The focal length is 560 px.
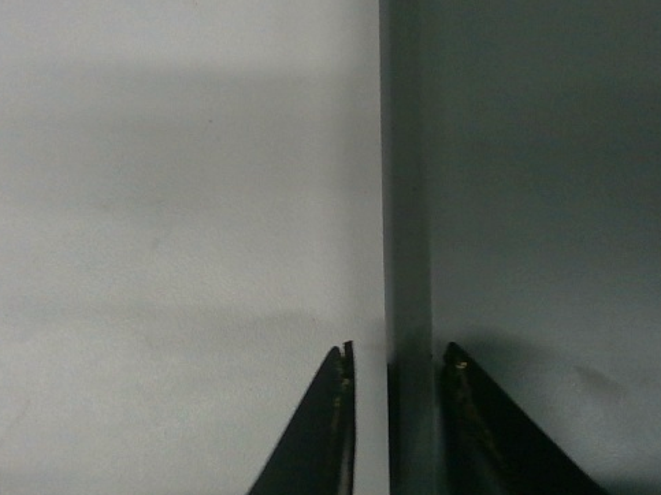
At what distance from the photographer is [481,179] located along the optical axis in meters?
0.113

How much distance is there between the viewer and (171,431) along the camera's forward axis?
0.117 m

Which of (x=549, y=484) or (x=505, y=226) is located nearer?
(x=549, y=484)

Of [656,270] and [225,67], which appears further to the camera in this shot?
[225,67]

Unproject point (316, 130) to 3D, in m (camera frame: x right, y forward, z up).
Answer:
(-0.003, 0.125, 0.026)

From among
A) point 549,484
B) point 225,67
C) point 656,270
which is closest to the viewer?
point 549,484

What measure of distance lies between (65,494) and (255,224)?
0.226 feet

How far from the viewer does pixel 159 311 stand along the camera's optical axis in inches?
4.77

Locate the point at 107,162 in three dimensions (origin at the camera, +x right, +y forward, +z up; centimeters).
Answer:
(-5.1, 12.8, 2.0)

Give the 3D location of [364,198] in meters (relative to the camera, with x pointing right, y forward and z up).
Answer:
(0.008, 0.121, 0.011)

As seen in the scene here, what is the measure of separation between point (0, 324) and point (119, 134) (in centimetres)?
5.0

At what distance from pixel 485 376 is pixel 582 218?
0.045 meters

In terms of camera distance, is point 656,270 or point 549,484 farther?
point 656,270

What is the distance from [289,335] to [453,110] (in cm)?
5.9

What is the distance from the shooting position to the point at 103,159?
128 mm

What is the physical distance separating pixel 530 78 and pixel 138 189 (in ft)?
0.293

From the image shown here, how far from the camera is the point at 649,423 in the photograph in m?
0.103

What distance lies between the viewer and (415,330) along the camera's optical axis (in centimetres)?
10.9

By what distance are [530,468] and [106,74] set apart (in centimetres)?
12.1

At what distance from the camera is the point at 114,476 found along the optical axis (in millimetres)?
117

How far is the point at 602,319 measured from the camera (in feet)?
0.351

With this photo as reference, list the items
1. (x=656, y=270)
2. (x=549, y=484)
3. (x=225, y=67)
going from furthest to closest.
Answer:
(x=225, y=67)
(x=656, y=270)
(x=549, y=484)

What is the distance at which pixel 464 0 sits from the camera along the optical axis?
11.9 cm
